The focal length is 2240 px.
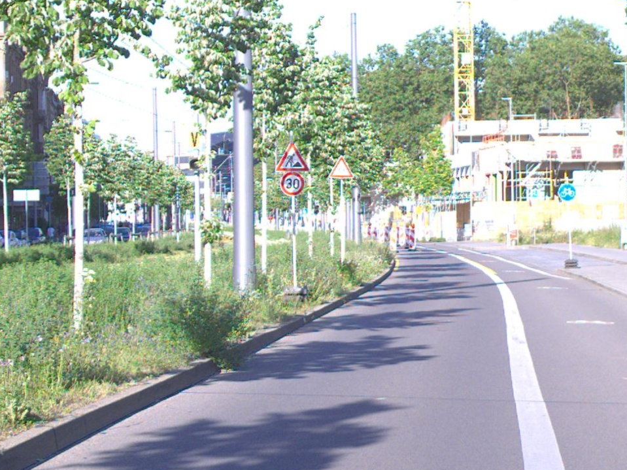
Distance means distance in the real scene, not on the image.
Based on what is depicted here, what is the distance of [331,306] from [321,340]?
25.6 ft

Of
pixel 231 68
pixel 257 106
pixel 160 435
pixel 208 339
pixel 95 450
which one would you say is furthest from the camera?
pixel 257 106

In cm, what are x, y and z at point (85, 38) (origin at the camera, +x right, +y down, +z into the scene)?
(-234, -200, 2306)

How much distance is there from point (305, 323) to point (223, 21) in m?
4.79

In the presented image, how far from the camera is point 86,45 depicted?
23.1 meters

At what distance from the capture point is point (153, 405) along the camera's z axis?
57.5 feet

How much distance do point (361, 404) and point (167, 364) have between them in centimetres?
265

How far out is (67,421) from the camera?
1507 cm

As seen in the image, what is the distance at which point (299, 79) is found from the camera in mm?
42818

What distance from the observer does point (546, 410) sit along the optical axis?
18486mm

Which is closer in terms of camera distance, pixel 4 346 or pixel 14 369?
pixel 14 369

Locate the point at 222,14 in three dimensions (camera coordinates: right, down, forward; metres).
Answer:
(-1.31, -3.16, 32.39)

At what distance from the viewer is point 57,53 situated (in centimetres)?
2308

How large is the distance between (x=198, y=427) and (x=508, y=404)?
3.62m

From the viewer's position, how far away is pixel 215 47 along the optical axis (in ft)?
107

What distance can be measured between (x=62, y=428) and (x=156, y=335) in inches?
276

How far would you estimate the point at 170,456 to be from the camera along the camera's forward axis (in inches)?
567

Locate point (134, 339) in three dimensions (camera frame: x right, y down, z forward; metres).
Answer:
(-1.67, 0.97, 21.00)

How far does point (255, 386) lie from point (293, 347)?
18.6 feet

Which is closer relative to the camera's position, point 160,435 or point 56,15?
point 160,435

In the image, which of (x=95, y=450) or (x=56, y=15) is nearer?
(x=95, y=450)

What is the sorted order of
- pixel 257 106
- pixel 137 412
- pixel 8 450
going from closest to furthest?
pixel 8 450 < pixel 137 412 < pixel 257 106

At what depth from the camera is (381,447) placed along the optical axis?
15161mm
